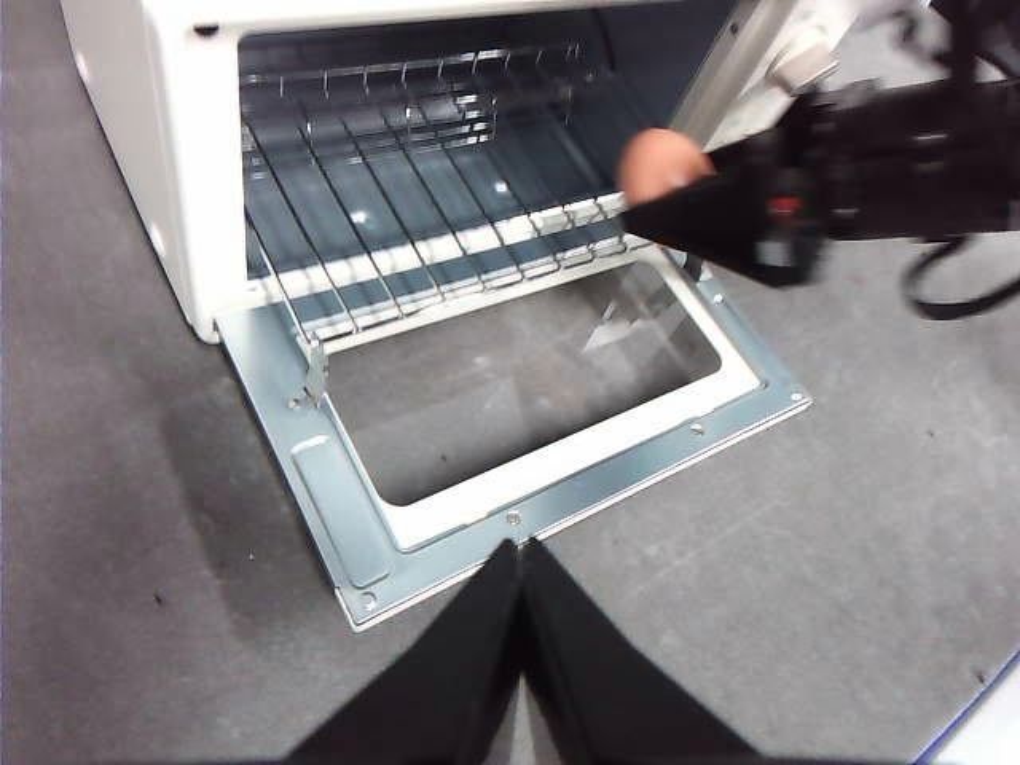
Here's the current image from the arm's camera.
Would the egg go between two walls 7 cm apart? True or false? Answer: true
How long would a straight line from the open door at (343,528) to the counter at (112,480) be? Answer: approximately 11.3 cm
